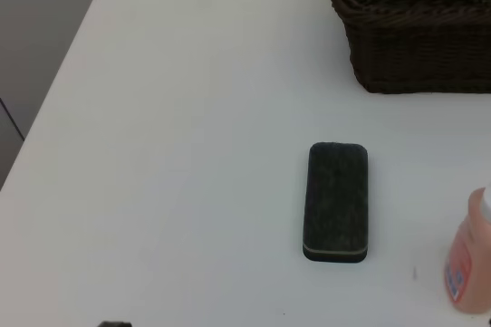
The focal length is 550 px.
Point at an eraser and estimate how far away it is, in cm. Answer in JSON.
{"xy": [337, 201], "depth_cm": 37.8}
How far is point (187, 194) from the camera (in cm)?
40.3
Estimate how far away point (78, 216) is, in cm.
39.5
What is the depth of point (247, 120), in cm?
44.5
